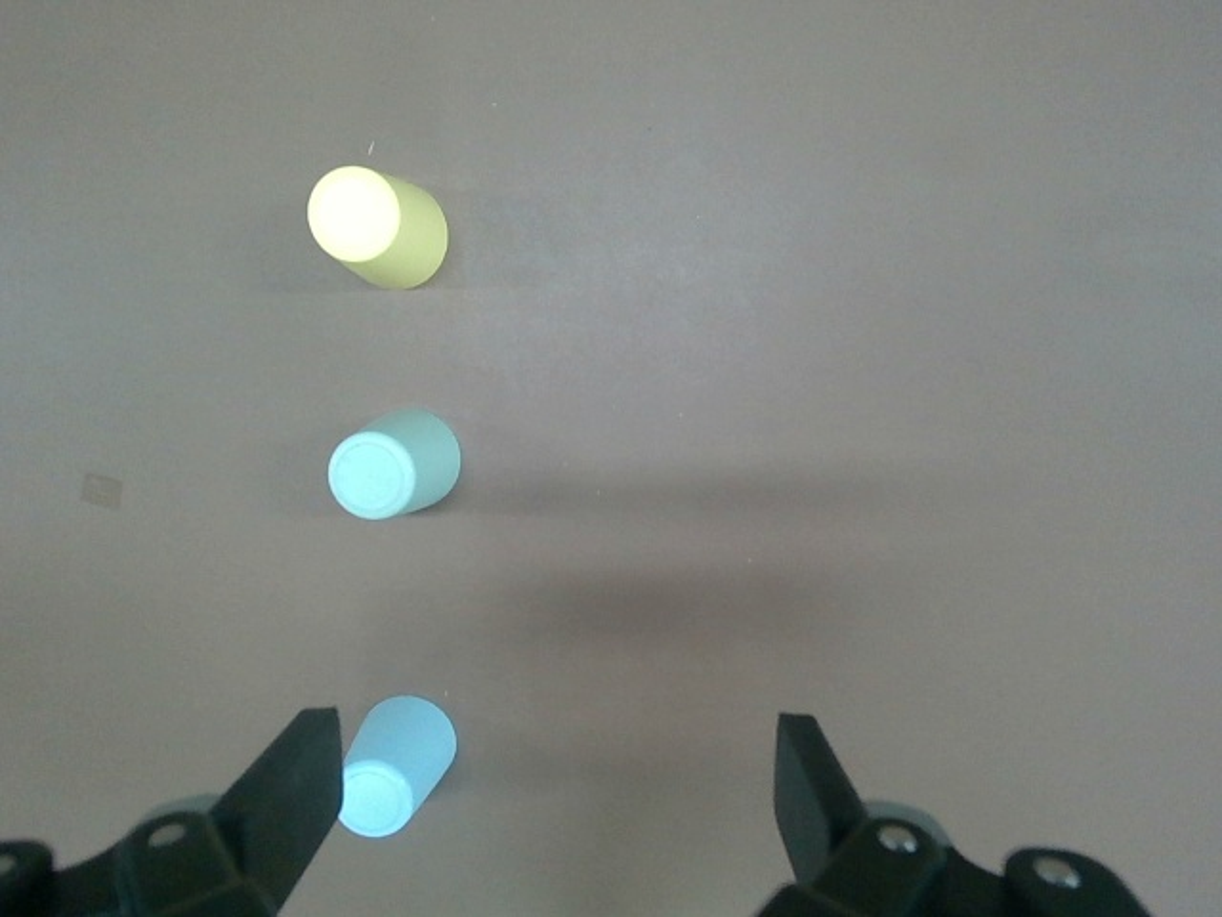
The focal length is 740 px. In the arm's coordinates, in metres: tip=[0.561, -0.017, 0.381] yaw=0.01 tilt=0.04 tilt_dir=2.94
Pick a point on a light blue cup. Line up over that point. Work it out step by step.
Light blue cup: at (392, 469)
Where the gripper would land: (614, 485)
Error right in the image ≈ -0.137 m
Error up in the image ≈ 0.023 m
Image right, in the arm's axes = (cos(yaw), sin(yaw)) = (cos(0.01), sin(0.01)) = (1.000, 0.010)
Image up, in the arm's axes = (-sin(yaw), cos(yaw)) = (-0.010, 1.000)
Move = error right * image right + error up * image up = -0.137 * (1.000, 0.010) + 0.023 * (-0.010, 1.000) = (-0.137, 0.022) m
Target = tip + move = (0.561, -0.017) + (-0.137, 0.022) = (0.424, 0.005) m
Distance to move = sqrt((-0.137)^2 + 0.022^2) = 0.139 m
Lined up already (within 0.02 m)? 0.139 >= 0.02, so no
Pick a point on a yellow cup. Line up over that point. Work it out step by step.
Yellow cup: at (379, 224)
Where the gripper would land: (614, 485)
Error right in the image ≈ -0.137 m
Error up in the image ≈ 0.171 m
Image right, in the arm's axes = (cos(yaw), sin(yaw)) = (cos(0.01), sin(0.01)) = (1.000, 0.010)
Image up, in the arm's axes = (-sin(yaw), cos(yaw)) = (-0.010, 1.000)
Move = error right * image right + error up * image up = -0.137 * (1.000, 0.010) + 0.171 * (-0.010, 1.000) = (-0.139, 0.170) m
Target = tip + move = (0.561, -0.017) + (-0.139, 0.170) = (0.422, 0.153) m
Distance to move = sqrt((-0.139)^2 + 0.170^2) = 0.220 m
Lined up already (within 0.02 m)? 0.220 >= 0.02, so no
